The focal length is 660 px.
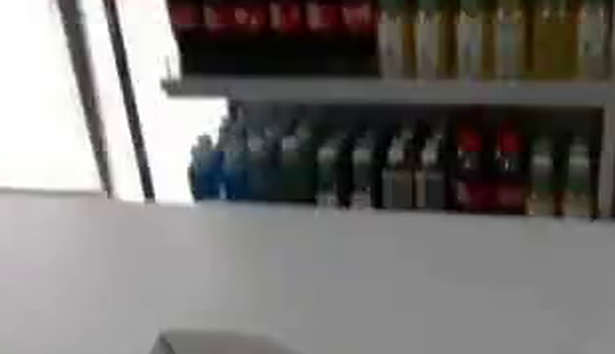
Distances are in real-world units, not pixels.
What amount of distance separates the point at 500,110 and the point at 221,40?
1.827 feet

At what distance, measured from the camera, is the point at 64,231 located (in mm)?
491

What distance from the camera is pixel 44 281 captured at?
0.426 m

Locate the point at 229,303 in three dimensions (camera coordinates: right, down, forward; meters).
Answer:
(-0.043, 0.073, 0.382)

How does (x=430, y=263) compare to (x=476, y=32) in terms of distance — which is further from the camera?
(x=476, y=32)

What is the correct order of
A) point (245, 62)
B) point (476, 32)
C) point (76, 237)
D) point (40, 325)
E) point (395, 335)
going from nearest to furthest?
point (395, 335) → point (40, 325) → point (76, 237) → point (476, 32) → point (245, 62)

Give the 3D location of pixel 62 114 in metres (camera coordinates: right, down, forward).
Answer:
(-0.813, -0.203, 2.389)

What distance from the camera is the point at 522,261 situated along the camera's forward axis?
0.392m

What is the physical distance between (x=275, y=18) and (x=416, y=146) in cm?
35.8

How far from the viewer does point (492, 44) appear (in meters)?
1.164

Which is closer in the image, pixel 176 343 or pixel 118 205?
pixel 176 343

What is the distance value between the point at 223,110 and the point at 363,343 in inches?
71.91

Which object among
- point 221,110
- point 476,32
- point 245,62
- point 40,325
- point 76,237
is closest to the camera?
point 40,325

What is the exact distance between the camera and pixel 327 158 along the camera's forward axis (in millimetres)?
1366

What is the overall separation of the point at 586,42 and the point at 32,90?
1898 millimetres

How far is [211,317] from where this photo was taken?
37.1 centimetres

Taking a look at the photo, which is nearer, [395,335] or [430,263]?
[395,335]

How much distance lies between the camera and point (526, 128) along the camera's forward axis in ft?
4.175

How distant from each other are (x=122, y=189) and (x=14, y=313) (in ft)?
6.672

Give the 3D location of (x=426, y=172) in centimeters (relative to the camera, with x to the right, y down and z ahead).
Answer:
(23.1, -0.9, 125.8)

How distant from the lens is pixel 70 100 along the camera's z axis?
2.356 meters

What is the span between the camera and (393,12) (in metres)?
1.185

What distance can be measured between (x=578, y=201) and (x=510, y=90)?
26.5 centimetres
